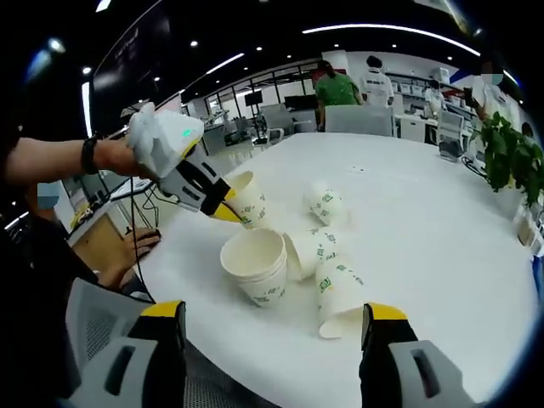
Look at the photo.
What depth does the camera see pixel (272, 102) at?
It's 165.9 inches away.

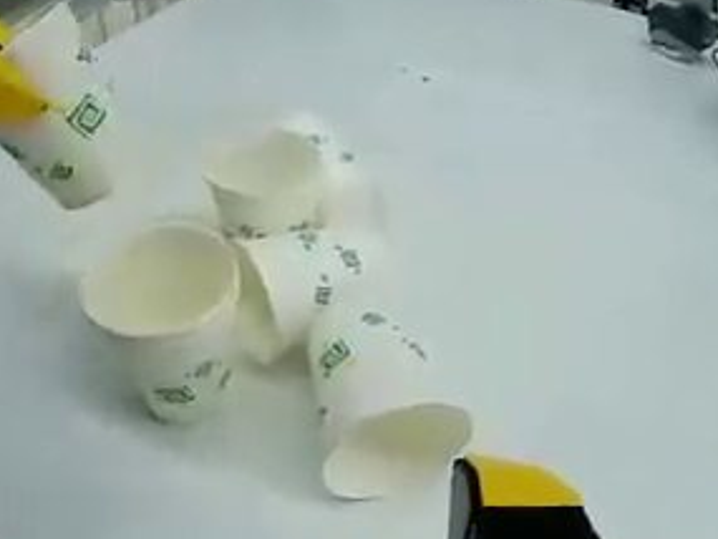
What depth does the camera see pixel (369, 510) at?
It's 9.7 inches away.

